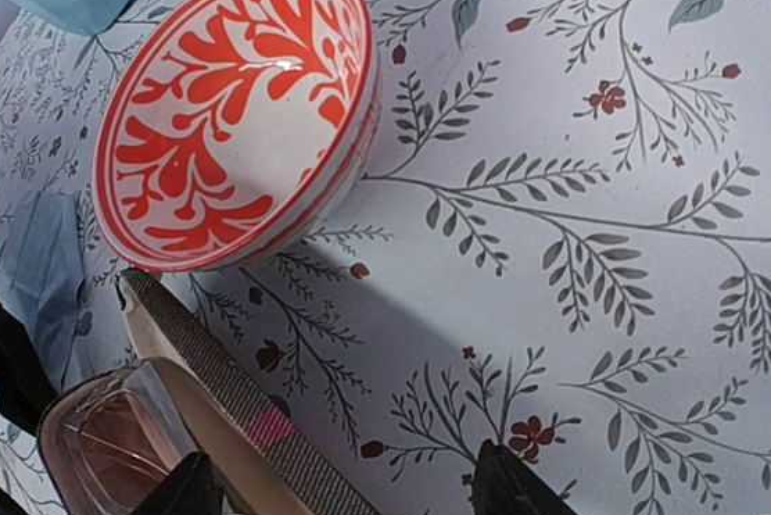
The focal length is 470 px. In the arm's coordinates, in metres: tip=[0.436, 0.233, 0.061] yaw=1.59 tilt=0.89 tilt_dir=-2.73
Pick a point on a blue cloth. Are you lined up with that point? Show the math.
Blue cloth: at (38, 276)
Spot straight below the gripper: (416, 448)
Gap right in the picture ≈ -0.242 m
Gap up in the picture ≈ 0.086 m
Picture right, in the arm's axes = (cos(yaw), sin(yaw)) = (cos(1.59), sin(1.59)) = (-0.019, 1.000)
Picture up, in the arm's axes = (-sin(yaw), cos(yaw)) = (-1.000, -0.019)
Move = gap right · picture right + gap up · picture up = -0.242 · (-0.019, 1.000) + 0.086 · (-1.000, -0.019) = (-0.081, -0.244) m
Goal = tip + move = (0.436, 0.233) + (-0.081, -0.244) = (0.355, -0.011) m
Distance to move = √((-0.081)² + (-0.244)²) = 0.257 m
Lined up (within 0.02 m)? 0.257 ≥ 0.02, so no
